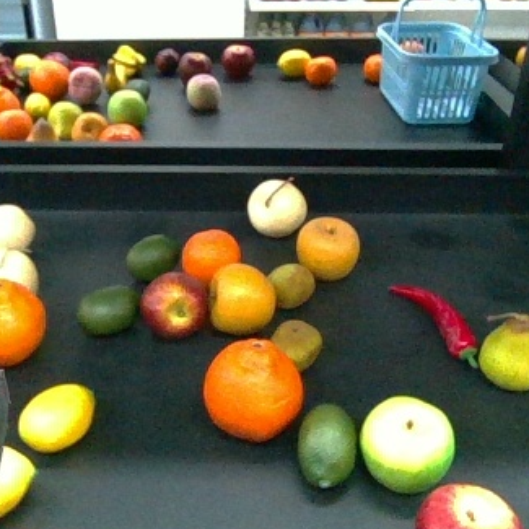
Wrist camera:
To slide the lemon until it touches the large orange at (251, 389), which way, right or left, must the lemon be pushed as seen in the image?
(A) left
(B) right
B
In the camera image, which one lacks the other on its right side: the lemon or the large orange at (251, 389)?
(A) the large orange
(B) the lemon
A
To push the red chilli off the farther of the photo's left and right edges, which side of it do I poke, left or right?
(A) left
(B) right
B
